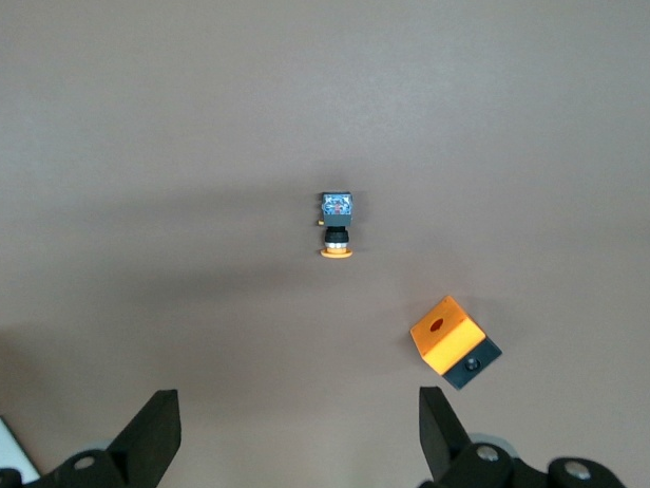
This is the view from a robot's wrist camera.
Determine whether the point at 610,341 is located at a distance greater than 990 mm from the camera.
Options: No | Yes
No

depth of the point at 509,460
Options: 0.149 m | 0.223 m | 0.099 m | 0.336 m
0.099 m

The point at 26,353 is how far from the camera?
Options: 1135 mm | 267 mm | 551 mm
551 mm

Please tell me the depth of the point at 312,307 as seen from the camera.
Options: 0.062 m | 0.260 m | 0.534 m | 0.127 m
0.534 m

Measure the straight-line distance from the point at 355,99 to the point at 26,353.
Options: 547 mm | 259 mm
547 mm

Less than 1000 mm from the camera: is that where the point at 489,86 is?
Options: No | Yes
Yes

